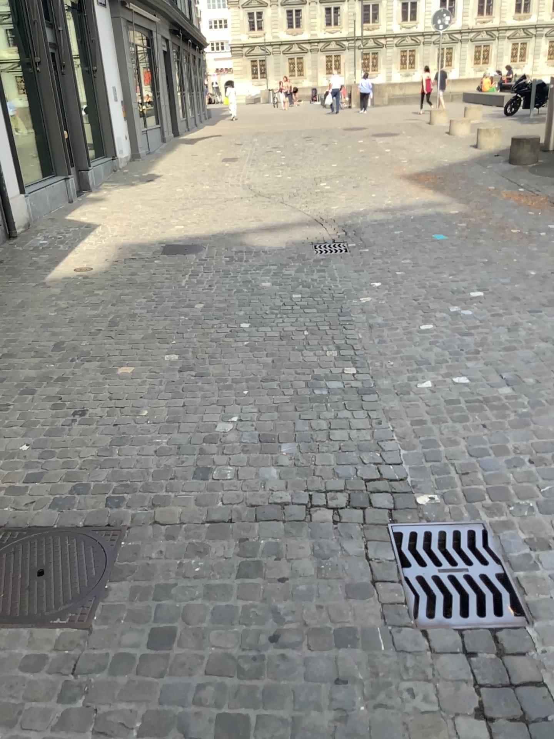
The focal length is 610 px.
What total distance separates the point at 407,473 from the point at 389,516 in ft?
1.01

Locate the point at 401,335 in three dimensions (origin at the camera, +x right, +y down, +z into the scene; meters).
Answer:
(0.86, -0.18, 4.18)

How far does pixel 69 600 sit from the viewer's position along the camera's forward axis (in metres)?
2.08

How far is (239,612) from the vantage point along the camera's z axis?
2.01 metres

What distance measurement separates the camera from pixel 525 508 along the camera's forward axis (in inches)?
96.0

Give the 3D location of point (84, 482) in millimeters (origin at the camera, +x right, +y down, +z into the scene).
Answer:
(-856, 537, 2725)

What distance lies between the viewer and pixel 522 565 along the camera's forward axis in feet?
7.09

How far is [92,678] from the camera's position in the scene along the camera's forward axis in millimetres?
1786

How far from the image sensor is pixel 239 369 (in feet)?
12.3

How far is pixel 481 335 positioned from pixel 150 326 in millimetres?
2323

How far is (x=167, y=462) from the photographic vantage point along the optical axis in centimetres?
285

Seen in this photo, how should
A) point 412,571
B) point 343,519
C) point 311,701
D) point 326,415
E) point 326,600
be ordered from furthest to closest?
1. point 326,415
2. point 343,519
3. point 412,571
4. point 326,600
5. point 311,701

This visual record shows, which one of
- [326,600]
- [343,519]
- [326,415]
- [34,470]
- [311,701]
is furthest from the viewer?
[326,415]

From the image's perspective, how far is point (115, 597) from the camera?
6.84 feet

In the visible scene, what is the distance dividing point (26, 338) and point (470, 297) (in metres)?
3.32

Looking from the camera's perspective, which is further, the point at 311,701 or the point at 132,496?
the point at 132,496

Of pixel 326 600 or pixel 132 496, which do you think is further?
pixel 132 496

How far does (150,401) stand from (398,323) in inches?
75.4

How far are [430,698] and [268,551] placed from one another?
77 centimetres

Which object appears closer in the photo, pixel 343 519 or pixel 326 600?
pixel 326 600

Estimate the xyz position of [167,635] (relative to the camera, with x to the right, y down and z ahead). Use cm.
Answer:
(-34, 86, 192)

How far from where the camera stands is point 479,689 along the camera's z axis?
173cm

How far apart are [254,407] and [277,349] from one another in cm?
81
